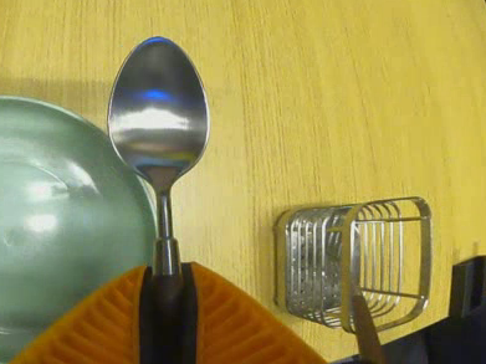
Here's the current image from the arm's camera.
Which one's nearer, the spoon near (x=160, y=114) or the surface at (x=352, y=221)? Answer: spoon near (x=160, y=114)
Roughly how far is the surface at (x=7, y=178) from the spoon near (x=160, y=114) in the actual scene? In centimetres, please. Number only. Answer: 16.7
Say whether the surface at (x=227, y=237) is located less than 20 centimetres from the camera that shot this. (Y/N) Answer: N
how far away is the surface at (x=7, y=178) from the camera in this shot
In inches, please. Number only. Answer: 9.2
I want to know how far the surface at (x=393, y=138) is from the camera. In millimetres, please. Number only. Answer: 391
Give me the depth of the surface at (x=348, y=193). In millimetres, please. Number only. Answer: 360
